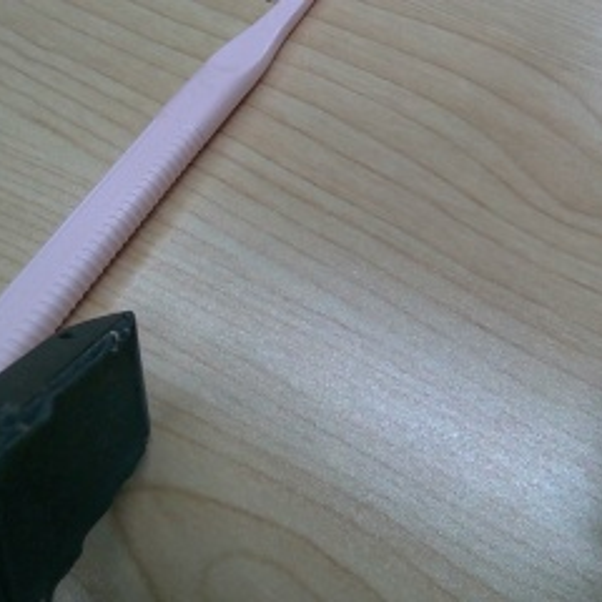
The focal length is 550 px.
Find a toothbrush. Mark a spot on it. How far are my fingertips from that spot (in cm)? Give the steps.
Where the fingertips would meet: at (405, 332), depth: about 11.2 cm
Toothbrush: at (36, 302), depth: about 10.4 cm
Ahead = object depth - fingertip depth = 10.4 - 11.2 = -0.8 cm
Right of the fingertips: about -7.2 cm
Down from the fingertips: about -0.6 cm
Total distance = sqrt(ahead^2 + right^2 + down^2) = sqrt((-0.8)^2 + (-7.2)^2 + (-0.6)^2) = 7.3 cm
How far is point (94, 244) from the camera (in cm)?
11.1
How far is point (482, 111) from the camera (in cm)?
13.1
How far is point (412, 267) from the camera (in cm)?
11.3
